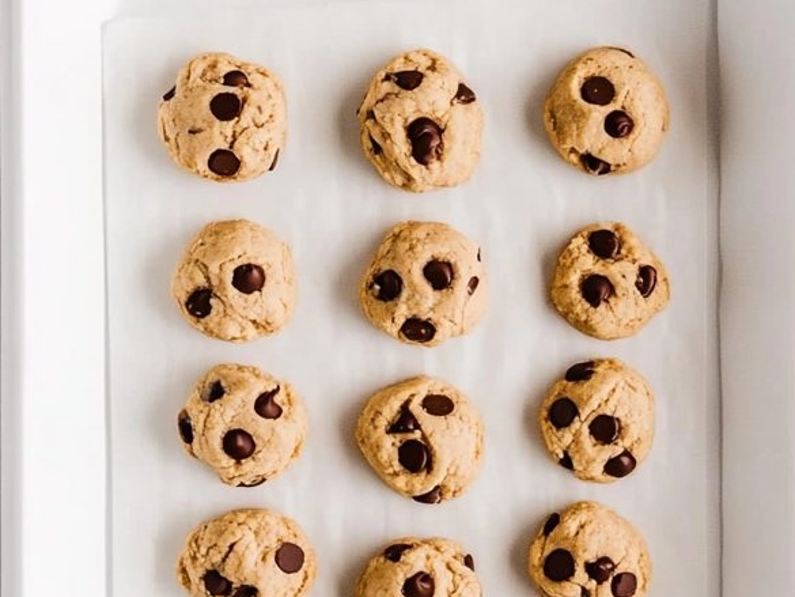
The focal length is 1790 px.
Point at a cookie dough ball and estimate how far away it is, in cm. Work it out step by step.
Location: (421, 124)
Opposite edges: (408, 52), (432, 189)
Size in pixels = sqrt((432 - 408)^2 + (189 - 52)^2) = 139 px
True size ≈ 4.6 cm
Depth = focal length * true size / size in pixels = 1790 * 4.6 / 139 = 59.2 cm
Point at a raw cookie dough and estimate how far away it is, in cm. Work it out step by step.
Location: (248, 563)
Opposite edges: (178, 562), (315, 563)
Size in pixels = sqrt((315 - 178)^2 + (563 - 562)^2) = 137 px
True size ≈ 4.6 cm
Depth = focal length * true size / size in pixels = 1790 * 4.6 / 137 = 60.1 cm
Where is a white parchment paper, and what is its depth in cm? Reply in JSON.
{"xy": [367, 359], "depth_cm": 61.7}
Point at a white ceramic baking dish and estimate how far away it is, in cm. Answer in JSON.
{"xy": [768, 377], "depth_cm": 58.1}
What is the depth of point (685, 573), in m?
0.612
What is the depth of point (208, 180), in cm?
61.2
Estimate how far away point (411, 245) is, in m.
0.598
